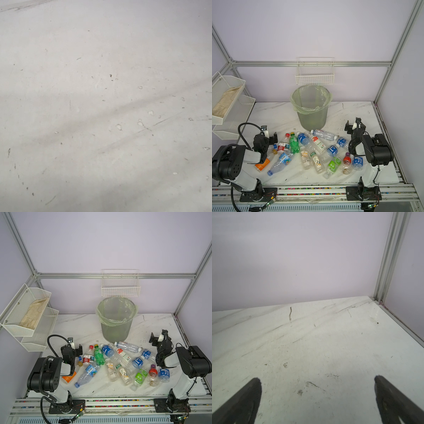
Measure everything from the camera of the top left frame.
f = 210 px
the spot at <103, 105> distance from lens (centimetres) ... 20.8
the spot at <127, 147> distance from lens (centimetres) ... 18.4
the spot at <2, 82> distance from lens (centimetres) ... 20.5
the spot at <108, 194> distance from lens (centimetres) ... 15.7
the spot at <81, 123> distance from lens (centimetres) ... 19.1
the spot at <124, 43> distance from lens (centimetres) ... 27.4
